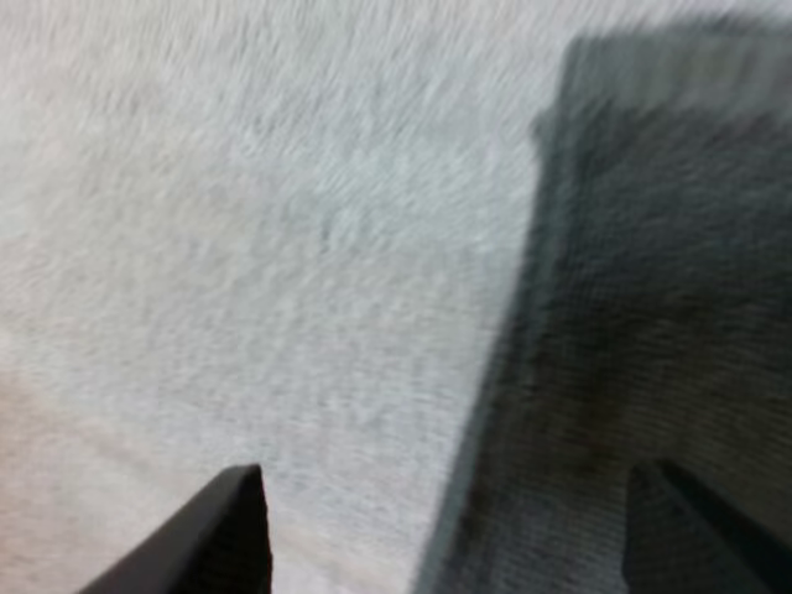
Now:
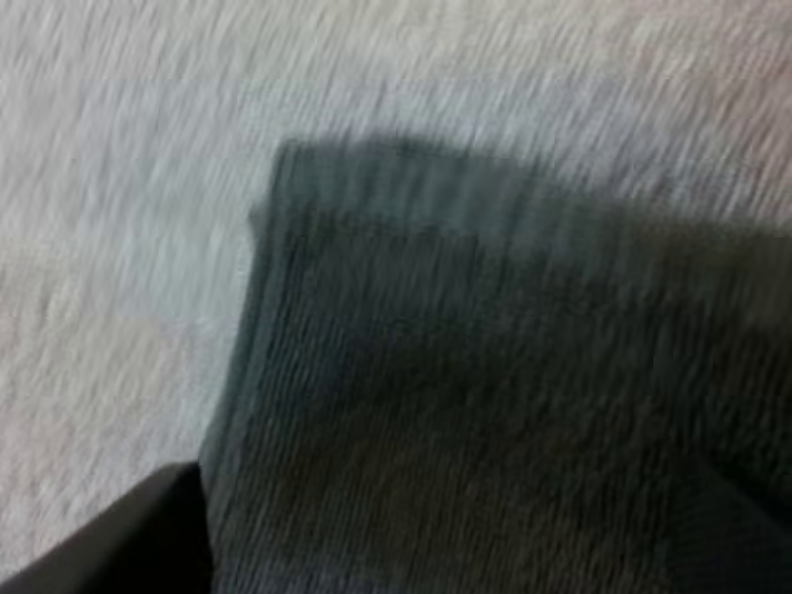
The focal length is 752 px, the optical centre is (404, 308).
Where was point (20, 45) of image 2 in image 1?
out of view
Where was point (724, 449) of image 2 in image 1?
out of view
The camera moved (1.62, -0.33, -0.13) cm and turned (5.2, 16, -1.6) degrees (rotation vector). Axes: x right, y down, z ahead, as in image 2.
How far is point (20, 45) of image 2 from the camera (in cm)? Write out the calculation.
In image 1: out of view, so can't triangulate
Estimated depth ≈ 22.0 cm
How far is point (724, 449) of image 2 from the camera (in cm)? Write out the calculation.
In image 1: out of view, so can't triangulate
Estimated depth ≈ 16.0 cm
